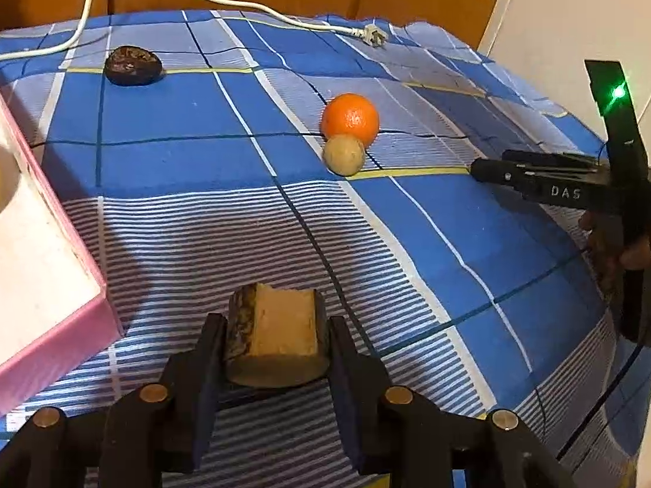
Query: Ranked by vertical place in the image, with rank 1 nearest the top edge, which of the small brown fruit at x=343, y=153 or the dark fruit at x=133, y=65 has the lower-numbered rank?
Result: the dark fruit
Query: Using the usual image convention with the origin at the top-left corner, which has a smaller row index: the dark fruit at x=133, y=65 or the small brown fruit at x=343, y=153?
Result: the dark fruit
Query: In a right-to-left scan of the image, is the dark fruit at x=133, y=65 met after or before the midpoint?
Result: after
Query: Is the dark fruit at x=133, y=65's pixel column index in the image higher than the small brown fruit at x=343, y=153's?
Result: no
